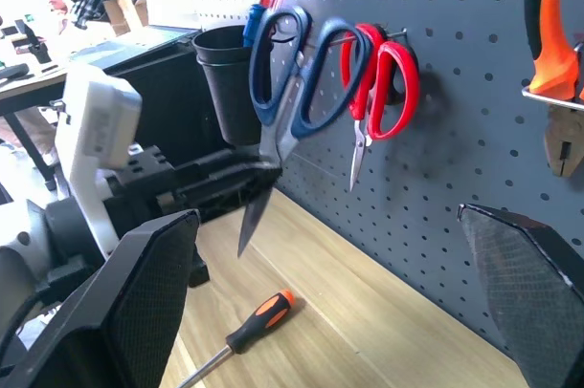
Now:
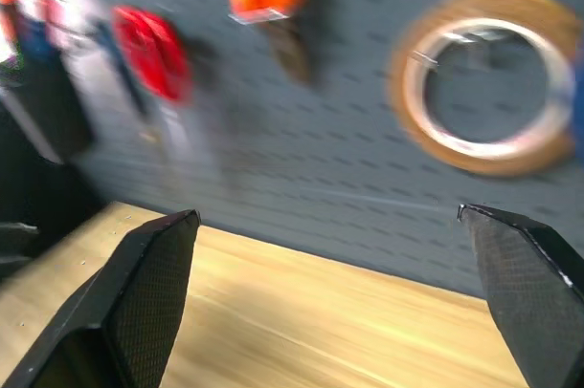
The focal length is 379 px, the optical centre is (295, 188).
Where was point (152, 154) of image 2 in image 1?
[316, 153]
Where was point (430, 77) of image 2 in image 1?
out of view
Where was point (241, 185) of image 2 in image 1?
[409, 226]
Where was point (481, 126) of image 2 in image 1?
out of view
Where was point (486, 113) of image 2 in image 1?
out of view
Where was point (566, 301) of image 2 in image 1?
on the gripper
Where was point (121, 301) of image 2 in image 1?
on the gripper
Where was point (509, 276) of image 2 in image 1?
on the gripper
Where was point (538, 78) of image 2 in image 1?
out of view
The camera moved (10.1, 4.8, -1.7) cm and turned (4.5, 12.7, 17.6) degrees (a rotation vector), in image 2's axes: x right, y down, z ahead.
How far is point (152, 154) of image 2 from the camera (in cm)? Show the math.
Match in image 1: (316, 153)
Lens distortion: small
With the camera's turn undone = (316, 153) rotated by (-4.5, -12.7, -17.6) degrees = (226, 190)
Shift in x = 226 - 152 = 74 px
Pixels from centre = 226 - 295 = -69 px
Depth = (focal length · move right - pixels from centre · move ahead) / shift = (379 · 10.1 - (-69) · (-1.7)) / 74 = (3827.9 - 117.3) / 74 = 3710.6 / 74 = 50.1 cm
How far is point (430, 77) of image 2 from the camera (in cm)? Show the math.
Match in image 1: out of view, so can't triangulate
Depth ≈ 21.9 cm
